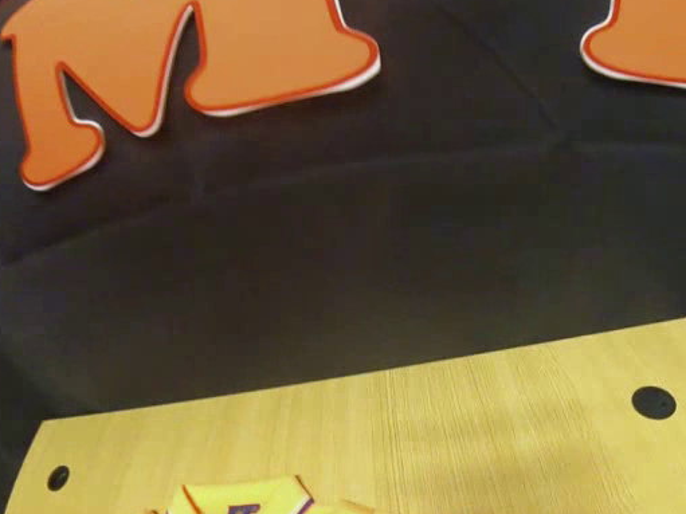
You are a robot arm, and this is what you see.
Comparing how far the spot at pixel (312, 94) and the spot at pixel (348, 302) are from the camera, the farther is the spot at pixel (348, 302).
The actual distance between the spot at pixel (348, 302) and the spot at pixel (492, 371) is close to 19.7 centimetres.
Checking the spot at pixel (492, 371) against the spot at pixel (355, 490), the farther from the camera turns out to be the spot at pixel (492, 371).
